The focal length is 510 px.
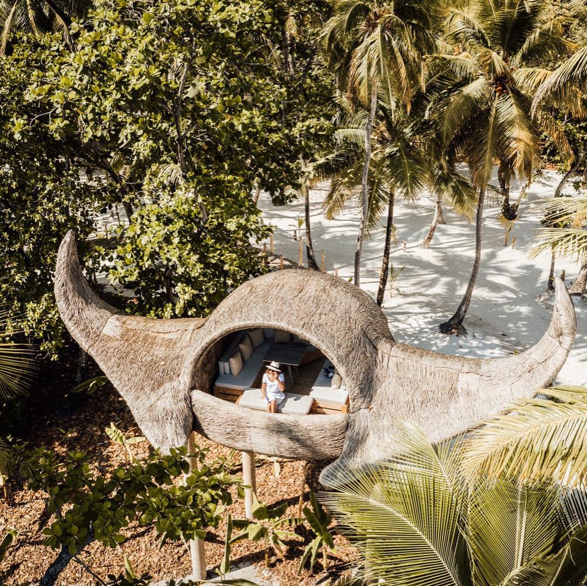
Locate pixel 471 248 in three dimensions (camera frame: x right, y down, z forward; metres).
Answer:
(7.85, -1.95, 22.61)

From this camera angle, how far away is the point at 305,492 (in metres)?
10.4

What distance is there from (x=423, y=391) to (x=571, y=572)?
2.43m

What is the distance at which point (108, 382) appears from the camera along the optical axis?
1345 cm

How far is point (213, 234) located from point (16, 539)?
22.3 ft

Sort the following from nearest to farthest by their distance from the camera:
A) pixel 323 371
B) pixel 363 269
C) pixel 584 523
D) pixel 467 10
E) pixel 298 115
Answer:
pixel 584 523, pixel 323 371, pixel 298 115, pixel 467 10, pixel 363 269

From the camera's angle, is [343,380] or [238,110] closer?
[343,380]

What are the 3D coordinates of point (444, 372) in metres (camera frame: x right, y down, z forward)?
(1.90, 1.00, 6.46)

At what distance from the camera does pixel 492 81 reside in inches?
511

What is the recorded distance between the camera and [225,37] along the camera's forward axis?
348 inches

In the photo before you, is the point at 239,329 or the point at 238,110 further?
the point at 238,110

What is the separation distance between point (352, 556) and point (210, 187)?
22.7 feet

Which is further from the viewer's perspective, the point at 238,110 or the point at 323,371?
the point at 238,110

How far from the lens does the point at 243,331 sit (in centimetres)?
857

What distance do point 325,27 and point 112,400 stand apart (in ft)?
35.5

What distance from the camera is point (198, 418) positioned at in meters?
7.21

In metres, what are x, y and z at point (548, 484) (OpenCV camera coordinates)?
(2.50, 1.87, 5.03)

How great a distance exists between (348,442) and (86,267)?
7316 millimetres

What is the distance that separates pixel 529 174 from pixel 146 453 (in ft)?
36.7

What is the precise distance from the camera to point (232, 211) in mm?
8898

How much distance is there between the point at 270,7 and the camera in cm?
1093

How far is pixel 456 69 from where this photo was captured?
13148mm

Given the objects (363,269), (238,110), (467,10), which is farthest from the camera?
(363,269)
